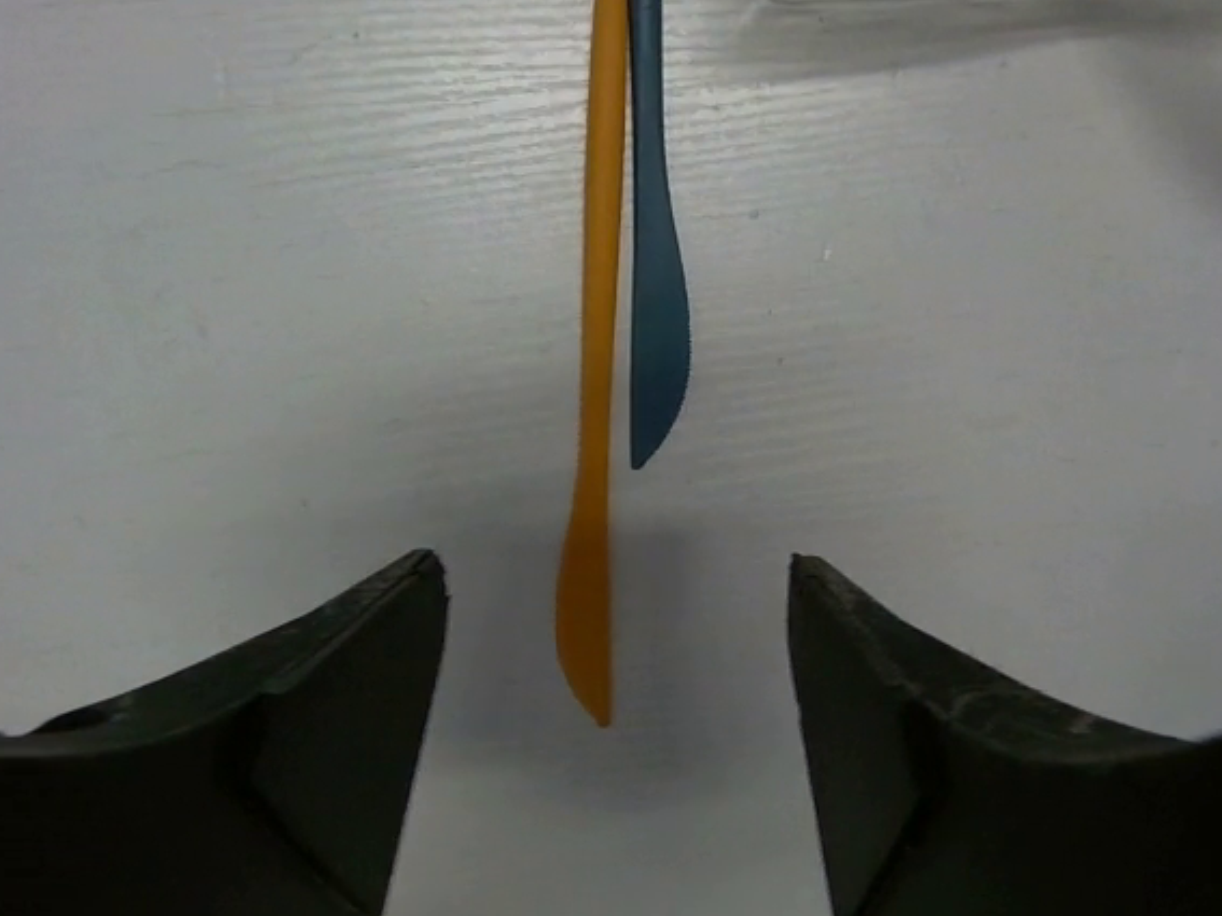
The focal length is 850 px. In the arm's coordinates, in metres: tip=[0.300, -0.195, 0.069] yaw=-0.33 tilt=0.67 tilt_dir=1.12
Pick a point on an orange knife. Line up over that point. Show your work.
Orange knife: at (598, 384)
Where the gripper would land: (599, 490)
Gap right in the image ≈ -0.001 m
Gap up in the image ≈ 0.026 m
Image right, in the arm's axes = (cos(yaw), sin(yaw)) = (cos(-0.33), sin(-0.33)) = (0.946, -0.324)
Image up, in the arm's axes = (-sin(yaw), cos(yaw)) = (0.324, 0.946)
Move = gap right × image right + gap up × image up = -0.001 × (0.946, -0.324) + 0.026 × (0.324, 0.946) = (0.007, 0.025) m
Target = tip + move = (0.300, -0.195) + (0.007, 0.025) = (0.307, -0.170) m
Length of the move = √(0.007² + 0.025²) = 0.026 m
Lined up before moving (within 0.02 m)? 0.026 ≥ 0.02, so no
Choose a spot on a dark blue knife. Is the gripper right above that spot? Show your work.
Dark blue knife: at (654, 276)
Where the gripper would land: (599, 490)
Gap right in the image ≈ 0.013 m
Gap up in the image ≈ 0.052 m
Image right, in the arm's axes = (cos(yaw), sin(yaw)) = (cos(-0.33), sin(-0.33)) = (0.946, -0.324)
Image up, in the arm's axes = (-sin(yaw), cos(yaw)) = (0.324, 0.946)
Move = gap right × image right + gap up × image up = 0.013 × (0.946, -0.324) + 0.052 × (0.324, 0.946) = (0.029, 0.045) m
Target = tip + move = (0.300, -0.195) + (0.029, 0.045) = (0.329, -0.150) m
Length of the move = √(0.029² + 0.045²) = 0.054 m
Lined up (within 0.02 m)? 0.054 ≥ 0.02, so no
